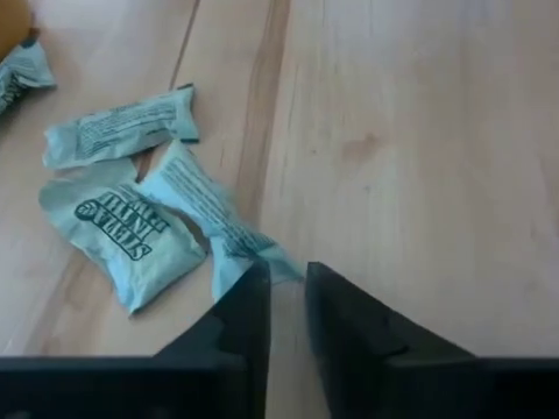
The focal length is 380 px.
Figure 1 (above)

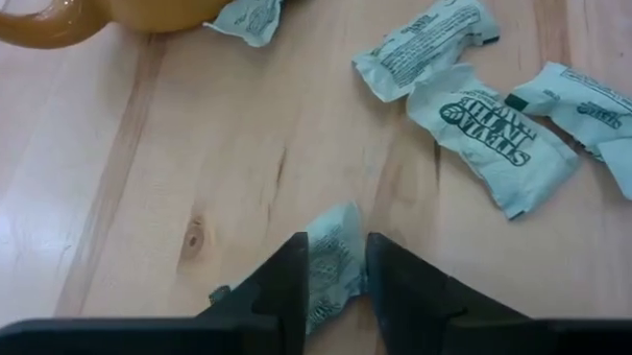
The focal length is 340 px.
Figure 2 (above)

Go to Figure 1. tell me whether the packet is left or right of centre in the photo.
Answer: Left.
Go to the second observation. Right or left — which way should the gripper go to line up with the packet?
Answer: Right.
